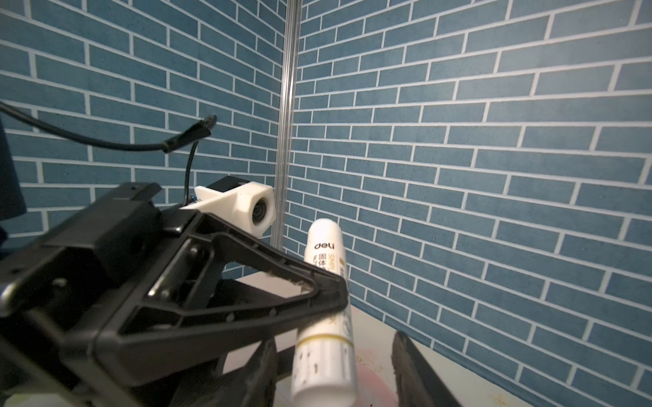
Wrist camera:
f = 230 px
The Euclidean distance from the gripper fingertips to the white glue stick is 1.5 centimetres.
